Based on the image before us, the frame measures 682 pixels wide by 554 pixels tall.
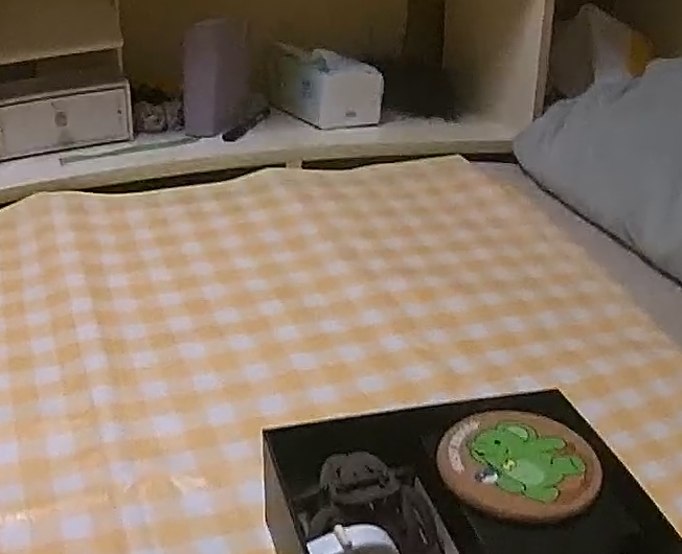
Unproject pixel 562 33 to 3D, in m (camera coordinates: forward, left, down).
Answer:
(1.184, -0.356, -0.402)

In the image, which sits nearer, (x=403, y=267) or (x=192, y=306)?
(x=192, y=306)

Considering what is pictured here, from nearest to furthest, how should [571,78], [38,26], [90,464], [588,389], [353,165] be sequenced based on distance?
[90,464], [588,389], [38,26], [353,165], [571,78]

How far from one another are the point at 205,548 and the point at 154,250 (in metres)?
0.370

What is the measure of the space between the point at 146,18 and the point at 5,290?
1.652ft

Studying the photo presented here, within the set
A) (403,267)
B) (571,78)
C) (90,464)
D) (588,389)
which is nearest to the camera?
(90,464)

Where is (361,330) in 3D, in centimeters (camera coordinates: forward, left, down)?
(65.5, -1.7, 4.5)

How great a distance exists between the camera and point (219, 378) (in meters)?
0.588

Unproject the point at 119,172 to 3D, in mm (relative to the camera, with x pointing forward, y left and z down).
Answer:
(862, 247, -125)

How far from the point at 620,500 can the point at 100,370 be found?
15.31 inches

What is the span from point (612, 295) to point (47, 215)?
57.7cm

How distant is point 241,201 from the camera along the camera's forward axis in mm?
841

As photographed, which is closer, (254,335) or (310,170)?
(254,335)

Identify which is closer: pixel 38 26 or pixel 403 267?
pixel 403 267

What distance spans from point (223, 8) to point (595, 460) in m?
0.844

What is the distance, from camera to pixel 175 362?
60.2 cm

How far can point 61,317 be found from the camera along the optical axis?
0.633 metres

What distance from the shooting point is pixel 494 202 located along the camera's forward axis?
2.950 feet

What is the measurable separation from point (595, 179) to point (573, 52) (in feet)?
1.263

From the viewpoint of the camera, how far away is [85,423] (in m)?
0.529

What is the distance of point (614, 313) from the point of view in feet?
2.375

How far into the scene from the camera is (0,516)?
17.45 inches

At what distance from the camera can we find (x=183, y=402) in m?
0.561
